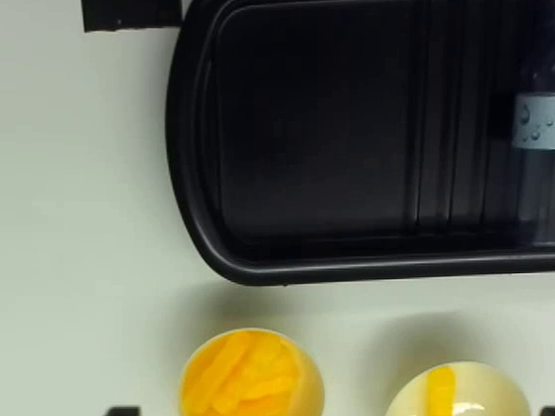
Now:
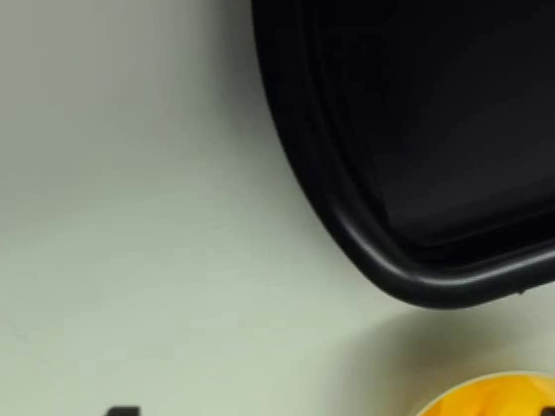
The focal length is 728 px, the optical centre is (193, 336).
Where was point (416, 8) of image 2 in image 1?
[267, 101]
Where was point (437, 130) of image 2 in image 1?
[264, 176]
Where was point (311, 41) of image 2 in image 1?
[196, 108]
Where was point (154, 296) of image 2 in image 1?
[69, 229]
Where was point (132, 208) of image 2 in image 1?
[69, 170]
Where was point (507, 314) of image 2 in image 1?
[282, 297]
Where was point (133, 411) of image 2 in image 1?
on the gripper
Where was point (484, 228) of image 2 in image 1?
[277, 242]
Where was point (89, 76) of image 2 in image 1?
[61, 82]
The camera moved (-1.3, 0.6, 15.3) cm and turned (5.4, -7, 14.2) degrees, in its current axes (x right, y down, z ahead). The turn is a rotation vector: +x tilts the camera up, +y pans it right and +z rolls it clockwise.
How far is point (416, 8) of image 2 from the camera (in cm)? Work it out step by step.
In image 1: (267, 101)
Lens distortion: small
Without the rotation = (267, 101) rotated by (-5.4, 7, -14.2) degrees = (303, 150)
Parallax in y = 150 - 8 = 142 px
Pixels from centre = 150 - 336 = -186 px
Depth = (focal length × move down - pixels from centre × move ahead) / parallax = (728 × 0.6 - (-186) × 15.3) / 142 = (436.8 - (-2845.8)) / 142 = 3282.6 / 142 = 23.1 cm
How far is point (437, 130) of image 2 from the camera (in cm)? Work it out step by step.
In image 1: (264, 176)
Lens distortion: small
Without the rotation = (264, 176) rotated by (-5.4, 7, -14.2) degrees = (319, 221)
Parallax in x = 319 - 437 = -118 px
Pixels from centre = 319 - 193 = 126 px
Depth = (focal length × move right - pixels from centre × move ahead) / parallax = (728 × (-1.3) - 126 × 15.3) / (-118) = (-946.4 - 1927.8) / (-118) = -2874.2 / (-118) = 24.4 cm
